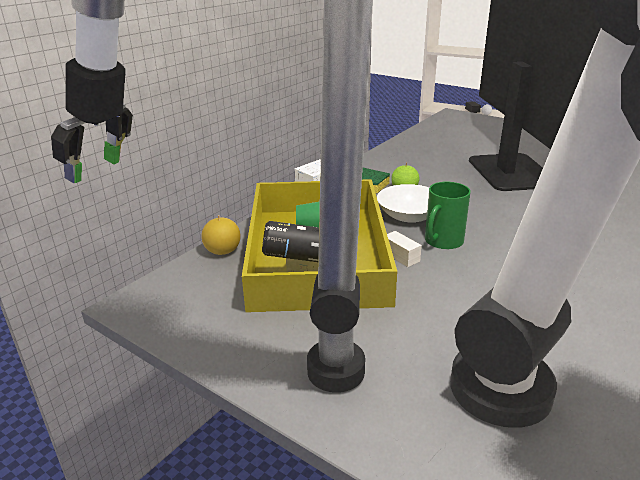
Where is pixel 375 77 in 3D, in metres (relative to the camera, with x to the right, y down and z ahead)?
(0.602, -1.763, 6.020)

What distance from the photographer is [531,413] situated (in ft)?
2.36

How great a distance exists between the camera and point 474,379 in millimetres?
763

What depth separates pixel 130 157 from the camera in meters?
1.35

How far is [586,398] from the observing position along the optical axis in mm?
776

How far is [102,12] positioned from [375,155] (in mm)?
1103

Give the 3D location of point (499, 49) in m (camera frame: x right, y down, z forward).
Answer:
(0.477, -0.506, 1.473)

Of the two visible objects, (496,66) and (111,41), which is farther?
(496,66)

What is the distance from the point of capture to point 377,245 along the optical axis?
1.12 m

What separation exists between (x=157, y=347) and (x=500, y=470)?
1.752 feet

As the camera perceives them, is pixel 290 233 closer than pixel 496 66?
Yes

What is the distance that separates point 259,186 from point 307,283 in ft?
1.23

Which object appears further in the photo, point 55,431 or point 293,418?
point 55,431

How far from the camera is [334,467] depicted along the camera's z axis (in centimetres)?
69.0

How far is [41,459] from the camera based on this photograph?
1785mm

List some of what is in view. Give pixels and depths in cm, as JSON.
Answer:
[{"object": "jar", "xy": [291, 241], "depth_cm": 95.3}, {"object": "mug", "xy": [447, 215], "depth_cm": 109.4}]

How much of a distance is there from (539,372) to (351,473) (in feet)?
0.99

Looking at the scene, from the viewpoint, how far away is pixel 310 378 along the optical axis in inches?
31.71
